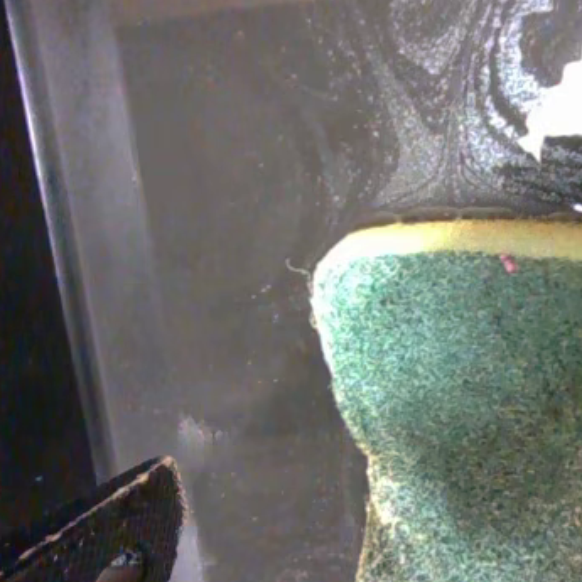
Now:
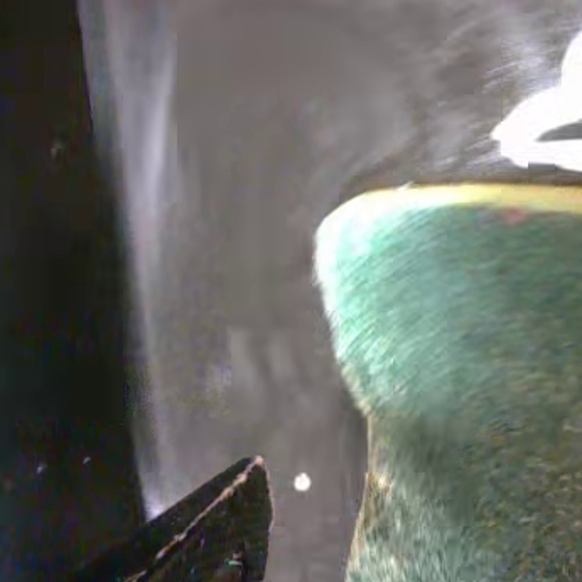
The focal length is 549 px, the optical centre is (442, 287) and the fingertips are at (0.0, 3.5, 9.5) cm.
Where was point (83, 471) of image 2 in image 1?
[35, 491]
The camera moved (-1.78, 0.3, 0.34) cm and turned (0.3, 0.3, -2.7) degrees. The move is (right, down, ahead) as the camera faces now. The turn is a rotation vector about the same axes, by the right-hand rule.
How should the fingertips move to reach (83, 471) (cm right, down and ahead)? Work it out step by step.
In image 1: (35, 491)
Lens distortion: small
Without the rotation = (35, 491) rotated by (-0.3, -0.3, 2.7) degrees = (20, 475)
Shift in x = 20 - 83 = -63 px
Pixels from centre = 20 - 442 = -422 px
Depth = (focal length * move right - pixels from centre * move ahead) / shift = (549 * (-1.78) - (-422) * 0.34) / (-63) = (-977.22 - (-143.48)) / (-63) = -833.74 / (-63) = 13.2 cm
Right of the camera = (x - centre x) * depth / focal length = (83 - 442) * 13.2 / 549 = -8.6 cm
Down from the camera = (y - centre y) * depth / focal length = (471 - 287) * 13.2 / 549 = 4.4 cm
Offset = (right, down, depth) - fingertips = (-8.6, 4.4, 13.2) - (0.0, 3.5, 9.5) = (-8.6, 0.9, 3.7) cm
Between the fingers? no
